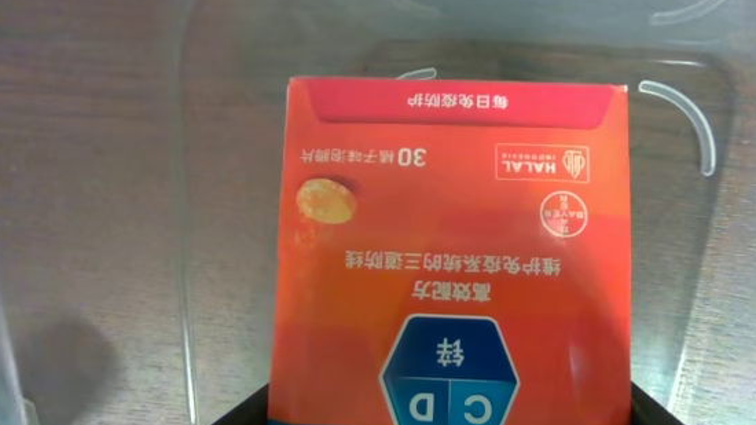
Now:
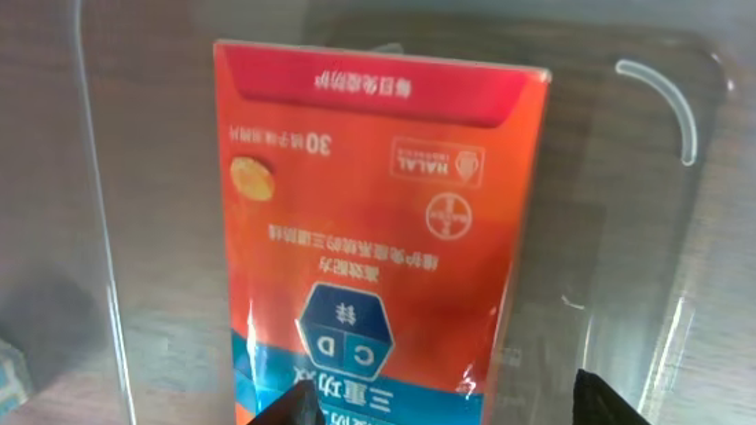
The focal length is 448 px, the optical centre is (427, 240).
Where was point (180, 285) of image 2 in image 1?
[208, 318]
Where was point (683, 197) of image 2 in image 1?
[702, 204]
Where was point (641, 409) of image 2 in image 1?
[672, 403]
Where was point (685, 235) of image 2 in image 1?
[705, 239]
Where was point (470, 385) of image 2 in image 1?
moved
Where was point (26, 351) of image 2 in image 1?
[34, 399]
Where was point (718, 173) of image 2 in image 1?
[731, 181]
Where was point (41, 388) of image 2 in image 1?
out of view
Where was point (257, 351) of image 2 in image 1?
moved
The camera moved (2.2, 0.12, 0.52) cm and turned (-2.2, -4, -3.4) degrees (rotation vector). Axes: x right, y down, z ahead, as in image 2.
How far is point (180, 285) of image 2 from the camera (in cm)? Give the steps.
Same point in image 1: (208, 318)
Lens distortion: small
Without the rotation = (208, 318) rotated by (2.2, 4, 3.4) degrees = (243, 287)
Disparity in x = 243 - 180 = 63 px
Pixels from centre = 243 - 427 = -184 px
Depth = (focal length * move right - pixels from centre * move ahead) / disparity = (448 * 2.2 - (-184) * 0.52) / 63 = (985.6 - (-95.68)) / 63 = 1081.28 / 63 = 17.2 cm
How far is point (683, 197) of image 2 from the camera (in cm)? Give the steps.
Same point in image 1: (702, 204)
Lens distortion: small
Without the rotation = (702, 204) rotated by (2.2, 4, 3.4) degrees = (750, 203)
Disparity in x = 750 - 683 = 67 px
Pixels from centre = 750 - 427 = 323 px
Depth = (focal length * move right - pixels from centre * move ahead) / disparity = (448 * 2.2 - 323 * 0.52) / 67 = (985.6 - 167.96) / 67 = 817.64 / 67 = 12.2 cm
